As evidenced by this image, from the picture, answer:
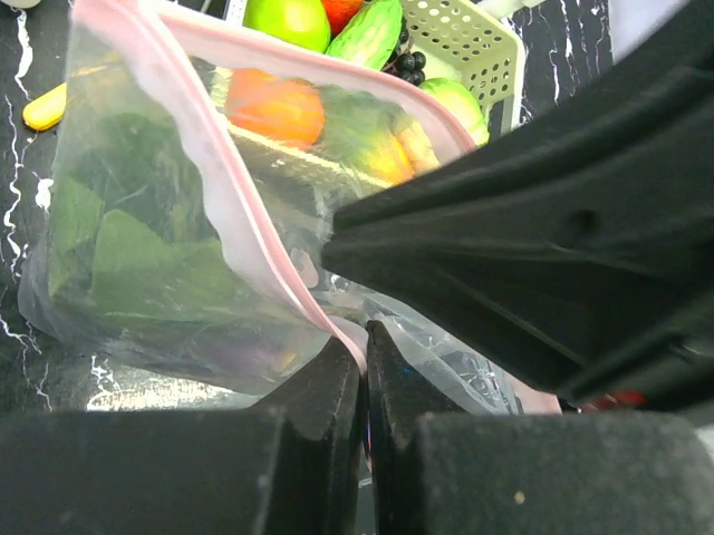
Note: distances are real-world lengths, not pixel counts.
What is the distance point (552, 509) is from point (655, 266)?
72 millimetres

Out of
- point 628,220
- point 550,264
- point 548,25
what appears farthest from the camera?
point 548,25

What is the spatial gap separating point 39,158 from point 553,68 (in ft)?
2.041

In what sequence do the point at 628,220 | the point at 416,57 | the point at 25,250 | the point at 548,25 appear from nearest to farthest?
the point at 628,220 → the point at 25,250 → the point at 416,57 → the point at 548,25

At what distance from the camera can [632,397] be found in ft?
0.359

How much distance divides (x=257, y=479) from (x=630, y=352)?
9.3 cm

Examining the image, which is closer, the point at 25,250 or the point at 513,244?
the point at 513,244

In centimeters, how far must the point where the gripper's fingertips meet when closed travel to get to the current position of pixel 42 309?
28.2

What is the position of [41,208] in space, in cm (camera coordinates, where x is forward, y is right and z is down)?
(34.7, -22.4, -4.2)

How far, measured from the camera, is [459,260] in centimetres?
11.7

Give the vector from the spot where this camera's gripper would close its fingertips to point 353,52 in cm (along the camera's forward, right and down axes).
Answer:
(24.6, -0.5, -19.5)

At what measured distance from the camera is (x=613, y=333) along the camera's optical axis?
0.351 feet

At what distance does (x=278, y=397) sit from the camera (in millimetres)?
87

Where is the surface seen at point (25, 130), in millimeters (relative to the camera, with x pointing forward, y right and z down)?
(344, -234, -96)

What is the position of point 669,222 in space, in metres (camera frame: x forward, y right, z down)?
(0.073, 0.049, -0.007)

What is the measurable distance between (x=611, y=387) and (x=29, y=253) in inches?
14.64

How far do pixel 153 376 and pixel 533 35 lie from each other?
620 mm

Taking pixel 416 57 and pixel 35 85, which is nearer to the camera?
pixel 35 85

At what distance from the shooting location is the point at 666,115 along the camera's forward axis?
8.6 centimetres

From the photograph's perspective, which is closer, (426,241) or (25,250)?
(426,241)

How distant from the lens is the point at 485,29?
495 millimetres

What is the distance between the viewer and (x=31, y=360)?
1.113 feet

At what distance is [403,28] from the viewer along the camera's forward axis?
478 millimetres

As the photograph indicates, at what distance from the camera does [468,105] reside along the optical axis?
45.6 centimetres

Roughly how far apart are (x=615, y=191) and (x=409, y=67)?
431mm

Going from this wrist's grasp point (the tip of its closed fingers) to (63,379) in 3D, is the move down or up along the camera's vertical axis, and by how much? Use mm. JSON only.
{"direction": "down", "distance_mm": 61}

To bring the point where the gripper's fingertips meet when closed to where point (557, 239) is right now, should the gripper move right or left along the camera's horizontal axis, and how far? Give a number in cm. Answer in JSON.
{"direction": "right", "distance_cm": 3.7}
